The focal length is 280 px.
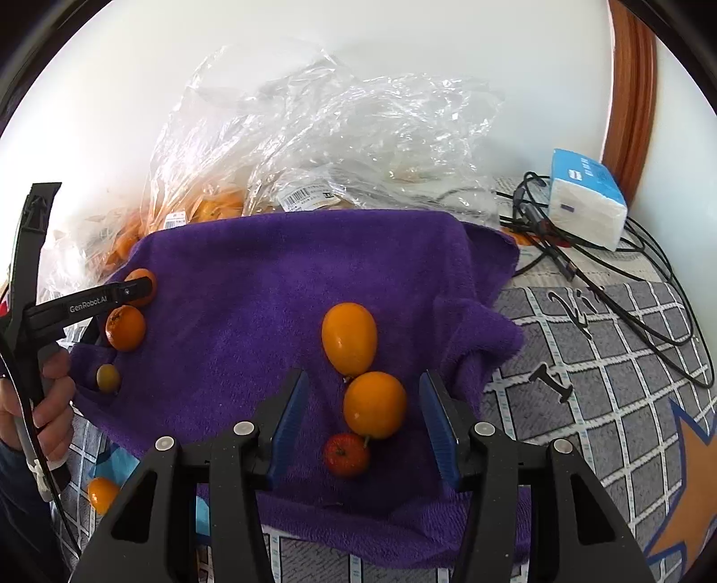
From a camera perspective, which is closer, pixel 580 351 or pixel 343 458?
pixel 343 458

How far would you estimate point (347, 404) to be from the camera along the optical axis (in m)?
0.124

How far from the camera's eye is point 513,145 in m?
0.292

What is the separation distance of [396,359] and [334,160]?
0.202m

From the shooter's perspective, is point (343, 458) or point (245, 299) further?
point (245, 299)

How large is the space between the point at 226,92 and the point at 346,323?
288 millimetres

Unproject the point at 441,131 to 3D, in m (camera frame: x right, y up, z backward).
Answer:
(0.075, 0.169, -0.223)

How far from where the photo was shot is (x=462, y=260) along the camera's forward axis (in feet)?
0.533

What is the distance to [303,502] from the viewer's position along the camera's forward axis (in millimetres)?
110

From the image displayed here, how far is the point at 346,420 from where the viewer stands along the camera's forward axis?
125 millimetres

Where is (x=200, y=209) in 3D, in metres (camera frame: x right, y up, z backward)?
(-0.187, 0.109, -0.261)

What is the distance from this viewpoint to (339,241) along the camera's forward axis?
213 millimetres

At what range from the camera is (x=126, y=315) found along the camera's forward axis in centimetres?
16.9

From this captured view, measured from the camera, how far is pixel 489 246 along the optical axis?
0.191 meters

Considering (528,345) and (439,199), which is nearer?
(528,345)

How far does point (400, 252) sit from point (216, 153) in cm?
26.0

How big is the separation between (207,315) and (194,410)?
0.261 feet

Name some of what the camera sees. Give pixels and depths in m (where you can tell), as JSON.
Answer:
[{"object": "towel", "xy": [277, 278], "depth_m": 0.213}, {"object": "small greenish fruit", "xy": [109, 376]}, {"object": "yellow-orange round fruit", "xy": [376, 404], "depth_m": 0.118}, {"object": "tissue pack", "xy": [587, 197], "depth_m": 0.186}, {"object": "small red fruit", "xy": [345, 453], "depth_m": 0.111}, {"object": "oval orange fruit", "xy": [350, 337], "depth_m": 0.142}]
